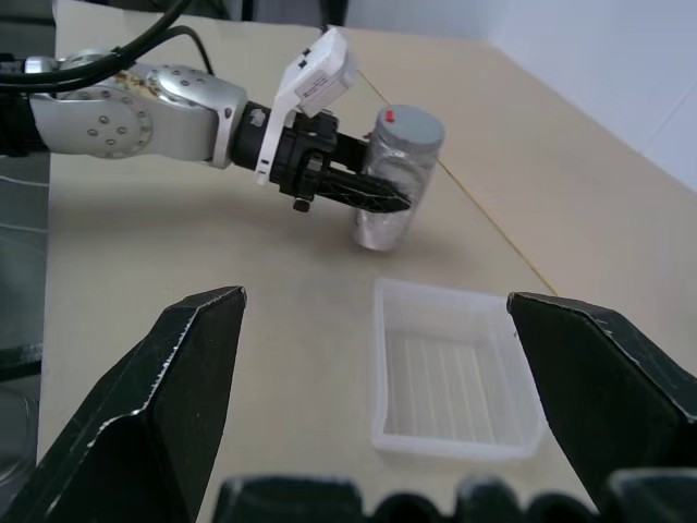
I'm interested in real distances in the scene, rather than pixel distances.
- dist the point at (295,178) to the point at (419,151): 9cm
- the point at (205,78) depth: 29cm
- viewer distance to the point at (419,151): 30cm
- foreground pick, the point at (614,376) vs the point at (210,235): the point at (614,376)
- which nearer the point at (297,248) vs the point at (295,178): the point at (295,178)
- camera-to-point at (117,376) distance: 6cm
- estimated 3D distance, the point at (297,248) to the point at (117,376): 29cm
